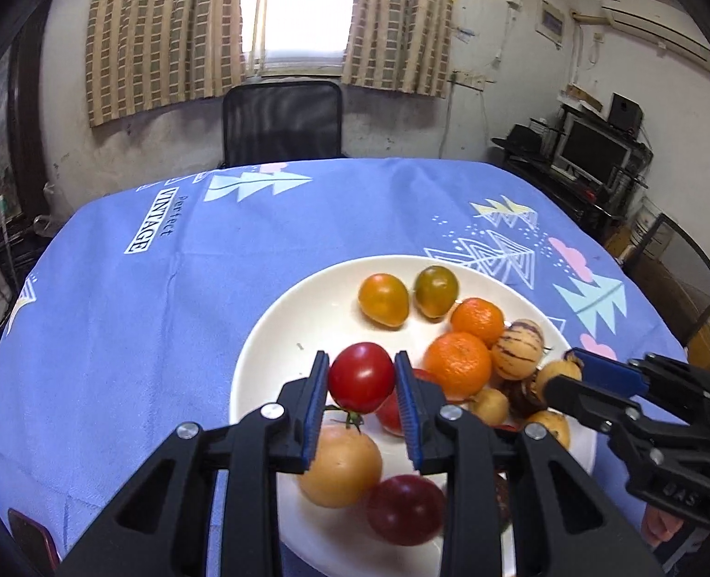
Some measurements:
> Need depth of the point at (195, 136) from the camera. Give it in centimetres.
91.3
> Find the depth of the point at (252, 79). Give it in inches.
32.6
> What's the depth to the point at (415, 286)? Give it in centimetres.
22.8
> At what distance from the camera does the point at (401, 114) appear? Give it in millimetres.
1136
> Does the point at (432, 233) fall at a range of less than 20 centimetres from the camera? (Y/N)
N.
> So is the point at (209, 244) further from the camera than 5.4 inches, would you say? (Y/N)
Y.
